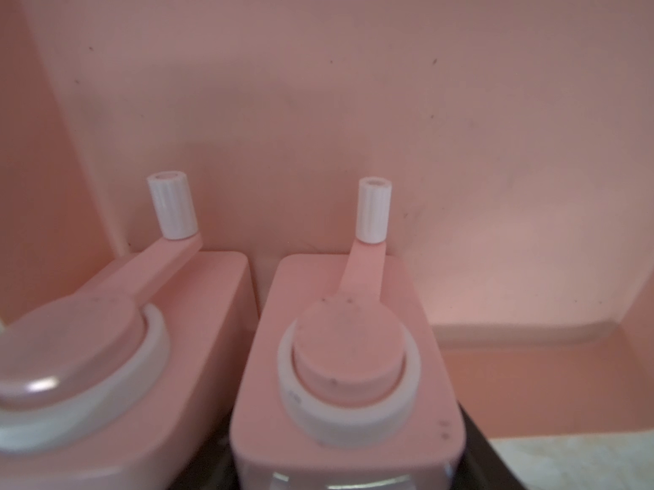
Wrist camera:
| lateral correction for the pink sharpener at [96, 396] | Left. |
